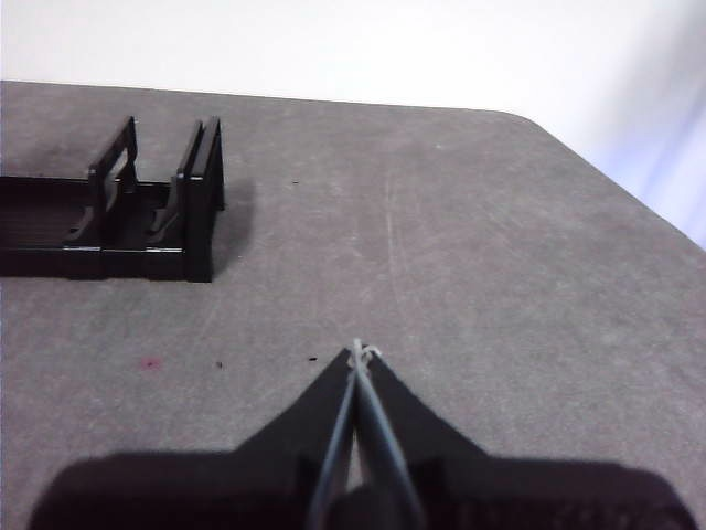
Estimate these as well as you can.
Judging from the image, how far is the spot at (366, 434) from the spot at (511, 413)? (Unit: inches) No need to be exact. 8 inches
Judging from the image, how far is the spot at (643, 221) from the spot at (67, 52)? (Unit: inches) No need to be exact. 28 inches
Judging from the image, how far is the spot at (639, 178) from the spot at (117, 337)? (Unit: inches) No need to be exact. 34 inches
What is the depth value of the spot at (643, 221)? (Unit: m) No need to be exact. 0.51 metres
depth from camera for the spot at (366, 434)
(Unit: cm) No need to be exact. 11 centimetres
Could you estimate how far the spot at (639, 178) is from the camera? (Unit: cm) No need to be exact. 86 centimetres
